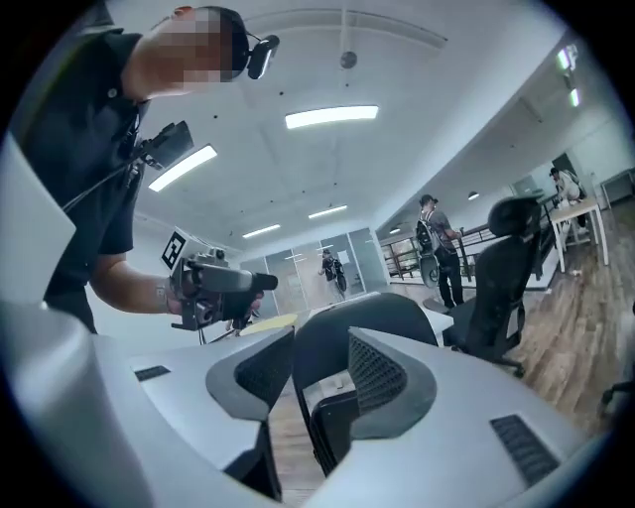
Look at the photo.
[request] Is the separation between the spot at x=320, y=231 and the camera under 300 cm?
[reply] no
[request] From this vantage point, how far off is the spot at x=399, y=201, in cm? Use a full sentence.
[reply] The spot at x=399, y=201 has a depth from the camera of 356.0 cm.
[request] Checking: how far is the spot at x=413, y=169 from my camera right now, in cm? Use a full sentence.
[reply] The distance from the camera to the spot at x=413, y=169 is 268.3 cm.
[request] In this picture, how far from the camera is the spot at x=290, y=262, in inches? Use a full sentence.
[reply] From the viewpoint of this photo, the spot at x=290, y=262 is 207.3 in away.
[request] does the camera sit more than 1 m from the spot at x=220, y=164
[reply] yes
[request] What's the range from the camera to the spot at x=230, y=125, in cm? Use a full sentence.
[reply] The estimated depth of the spot at x=230, y=125 from the camera is 176.6 cm.
